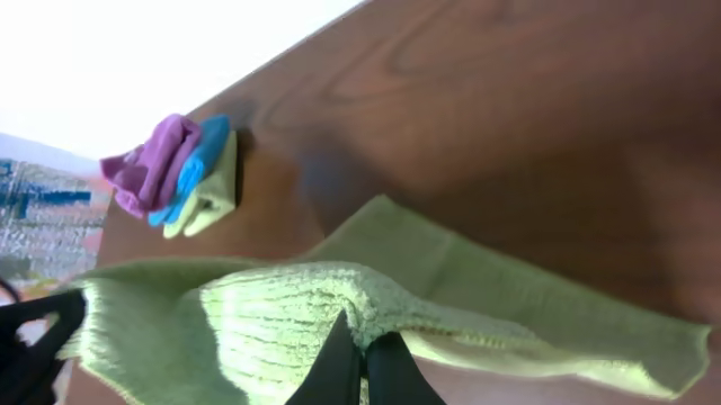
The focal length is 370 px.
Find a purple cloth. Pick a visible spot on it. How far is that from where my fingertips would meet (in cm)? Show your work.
Where the fingertips would meet: at (356, 334), depth: about 9.5 cm
Purple cloth: at (141, 172), depth: about 48.3 cm
Forward = object depth - fingertip depth = 48.3 - 9.5 = 38.8 cm
Right of the fingertips: about -28.7 cm
Down from the fingertips: about -7.2 cm
Straight-line distance = sqrt(forward^2 + right^2 + down^2) = sqrt(38.8^2 + (-28.7)^2 + (-7.2)^2) = 48.8 cm
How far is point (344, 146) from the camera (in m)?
0.385
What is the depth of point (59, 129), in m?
0.891
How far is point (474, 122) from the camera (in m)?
0.295
